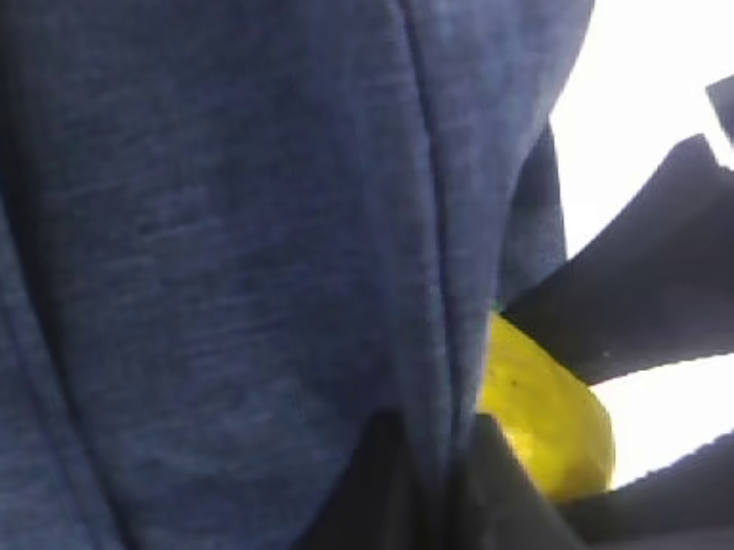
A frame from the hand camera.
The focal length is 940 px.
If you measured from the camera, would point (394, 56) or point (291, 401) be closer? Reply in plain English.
Point (394, 56) is the nearer one.
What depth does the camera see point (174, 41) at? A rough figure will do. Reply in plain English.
Looks like 4 in.
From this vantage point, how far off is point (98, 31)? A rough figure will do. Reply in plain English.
That's 4 in.
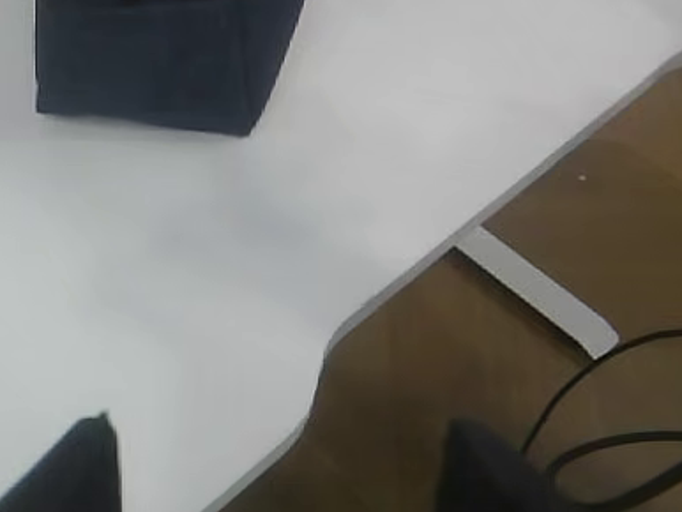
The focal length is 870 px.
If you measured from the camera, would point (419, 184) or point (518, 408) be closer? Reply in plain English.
Point (419, 184) is the nearer one.
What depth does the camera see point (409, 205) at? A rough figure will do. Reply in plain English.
Looks like 18 in.
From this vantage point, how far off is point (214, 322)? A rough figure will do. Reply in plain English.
That's 16 in.
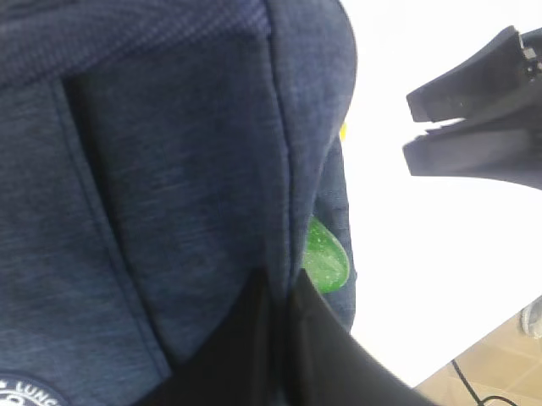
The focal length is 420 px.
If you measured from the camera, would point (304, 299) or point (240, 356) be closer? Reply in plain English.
Point (240, 356) is the nearer one.
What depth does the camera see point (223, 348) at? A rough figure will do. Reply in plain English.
Looks like 3 in.
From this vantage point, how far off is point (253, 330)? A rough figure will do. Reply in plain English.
That's 3 in.
